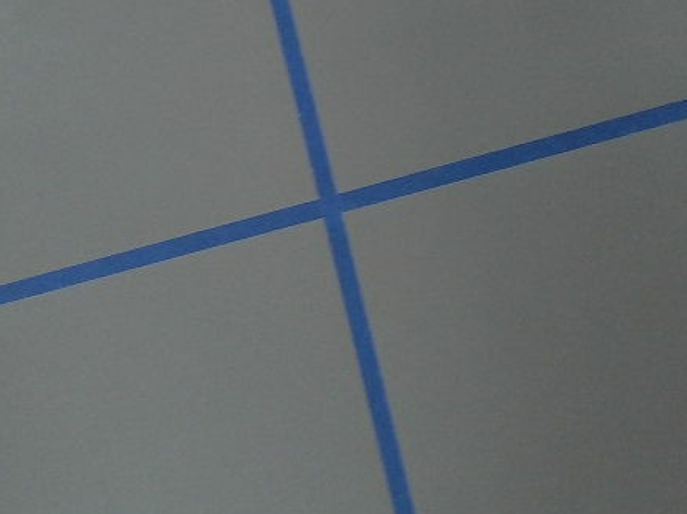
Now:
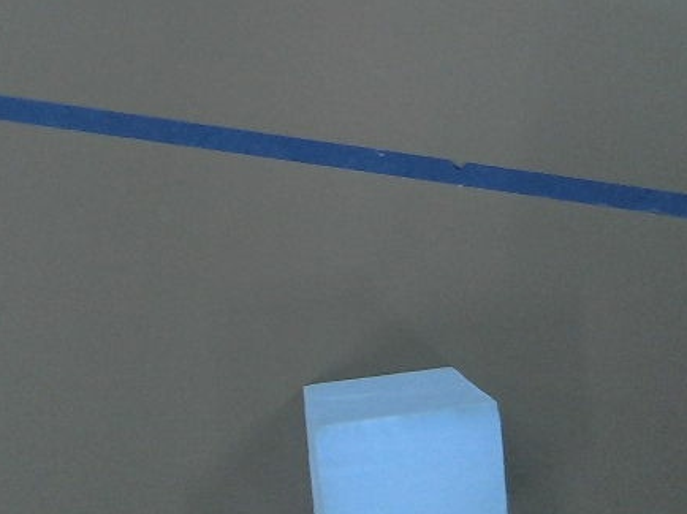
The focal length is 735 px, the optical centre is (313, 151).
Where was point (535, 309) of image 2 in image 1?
out of view
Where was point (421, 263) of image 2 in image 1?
out of view
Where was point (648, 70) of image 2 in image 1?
out of view
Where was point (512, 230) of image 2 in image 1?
out of view
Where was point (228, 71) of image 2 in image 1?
[630, 61]
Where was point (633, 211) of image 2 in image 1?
out of view
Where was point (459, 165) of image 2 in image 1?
out of view
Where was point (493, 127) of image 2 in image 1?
out of view
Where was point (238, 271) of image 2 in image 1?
out of view
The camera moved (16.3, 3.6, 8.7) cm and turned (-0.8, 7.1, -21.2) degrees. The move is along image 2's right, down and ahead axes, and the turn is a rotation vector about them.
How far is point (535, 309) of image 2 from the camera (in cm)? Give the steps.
In image 1: out of view, so can't triangulate
Estimated depth ≈ 32.0 cm
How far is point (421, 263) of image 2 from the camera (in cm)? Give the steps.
In image 1: out of view, so can't triangulate
Estimated depth ≈ 31.9 cm
